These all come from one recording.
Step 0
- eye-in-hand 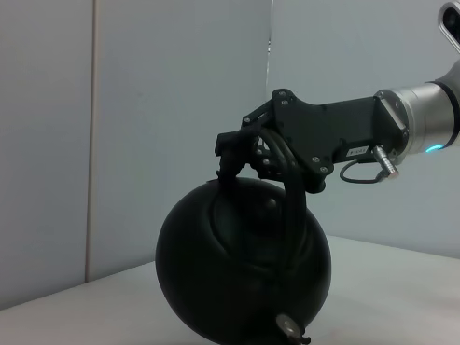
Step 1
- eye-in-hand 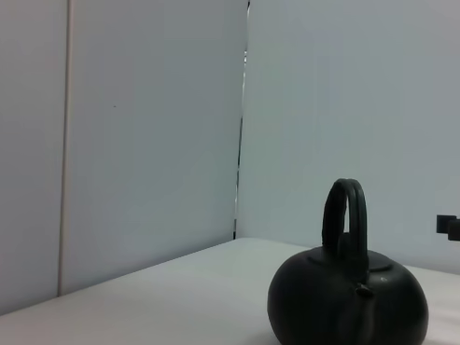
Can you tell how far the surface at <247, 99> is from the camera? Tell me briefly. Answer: The camera is 948mm from the surface at <247, 99>.
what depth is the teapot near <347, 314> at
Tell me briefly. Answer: Estimated at 434mm.
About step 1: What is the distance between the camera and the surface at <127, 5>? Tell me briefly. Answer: I'd say 671mm.
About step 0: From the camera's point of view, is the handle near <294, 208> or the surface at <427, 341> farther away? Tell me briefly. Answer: The surface at <427, 341> is further.
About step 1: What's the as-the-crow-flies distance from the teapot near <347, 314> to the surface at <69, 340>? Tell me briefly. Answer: Close to 244mm.
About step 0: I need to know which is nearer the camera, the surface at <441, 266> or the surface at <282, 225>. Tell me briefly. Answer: The surface at <282, 225> is closer.
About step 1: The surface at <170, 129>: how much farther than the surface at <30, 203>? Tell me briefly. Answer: by 196mm
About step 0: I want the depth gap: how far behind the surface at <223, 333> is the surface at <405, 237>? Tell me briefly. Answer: 498mm behind.
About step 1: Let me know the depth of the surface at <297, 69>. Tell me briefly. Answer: 907mm from the camera.
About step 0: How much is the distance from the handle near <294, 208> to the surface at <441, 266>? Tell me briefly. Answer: About 487mm, straight-line.
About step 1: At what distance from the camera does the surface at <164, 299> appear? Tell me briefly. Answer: Roughly 626mm.
